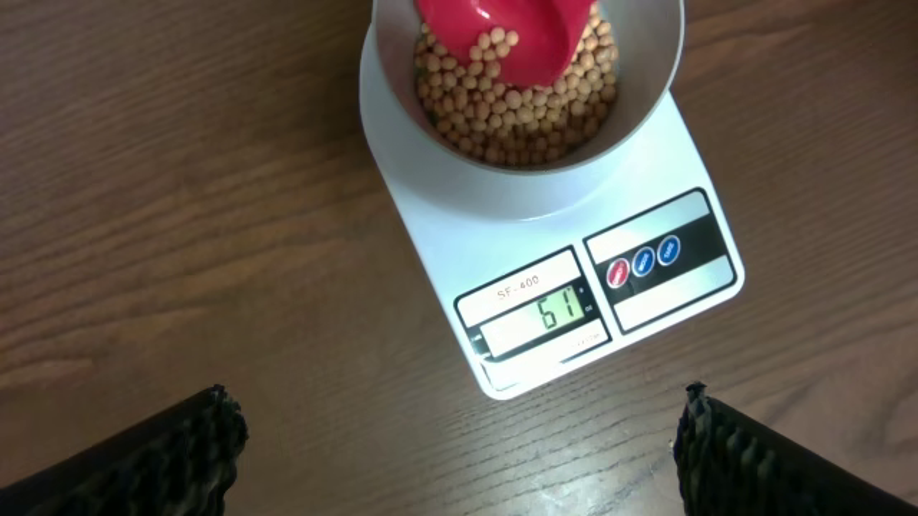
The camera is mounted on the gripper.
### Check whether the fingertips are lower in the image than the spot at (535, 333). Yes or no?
yes

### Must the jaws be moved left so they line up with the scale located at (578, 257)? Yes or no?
no

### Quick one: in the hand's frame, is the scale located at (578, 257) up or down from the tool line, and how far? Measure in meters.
0.033 m down

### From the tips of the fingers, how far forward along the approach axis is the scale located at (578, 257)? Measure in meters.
0.145 m

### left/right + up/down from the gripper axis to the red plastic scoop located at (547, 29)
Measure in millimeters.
36 mm to the right and 73 mm up

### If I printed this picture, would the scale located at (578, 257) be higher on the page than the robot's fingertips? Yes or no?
yes

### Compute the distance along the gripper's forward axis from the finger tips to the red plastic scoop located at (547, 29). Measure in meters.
0.147 m

